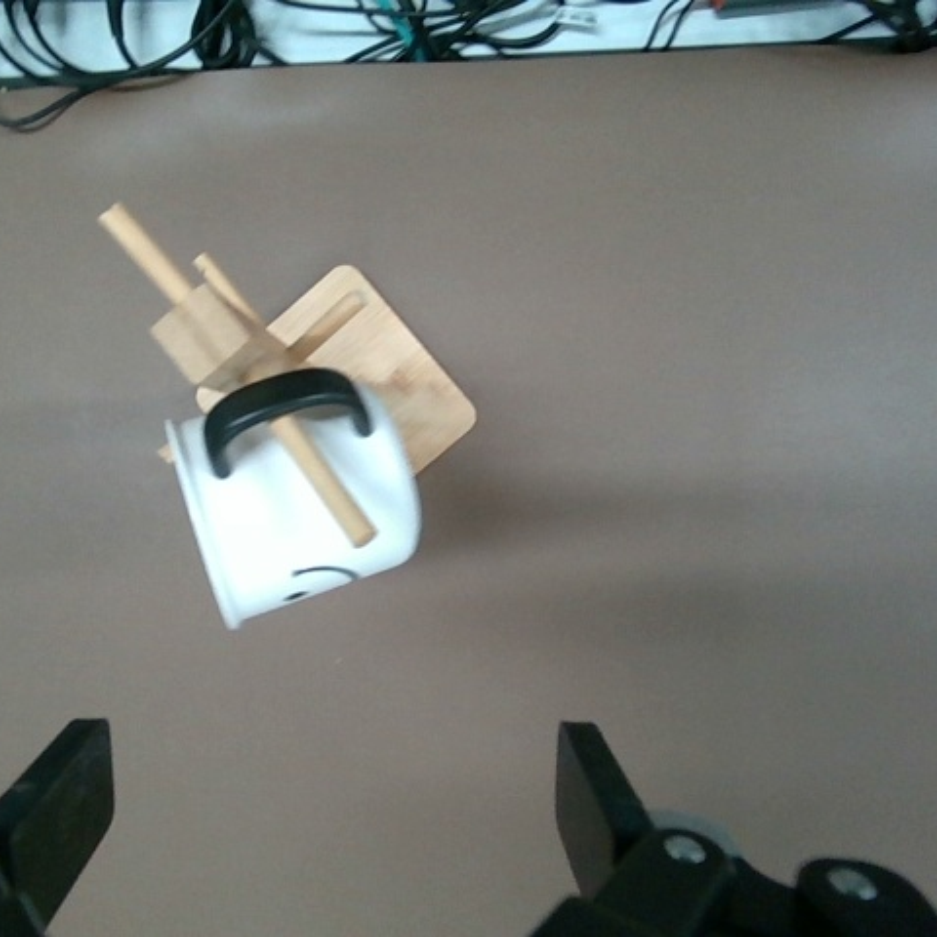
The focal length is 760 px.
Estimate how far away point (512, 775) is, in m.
0.58
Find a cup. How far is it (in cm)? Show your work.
Position in the image: (274, 547)
Edge pixels: (191, 524), (403, 449)
Span in pixels = √((403 − 191)² + (524 − 449)²) = 225 px
Actual span ≈ 9.2 cm
Depth = focal length × actual span / span in pixels = 760 × 9.2 / 225 = 31.1 cm
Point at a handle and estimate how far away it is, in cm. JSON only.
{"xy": [291, 391], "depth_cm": 26.9}
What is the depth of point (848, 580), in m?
0.56
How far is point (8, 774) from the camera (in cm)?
60.7
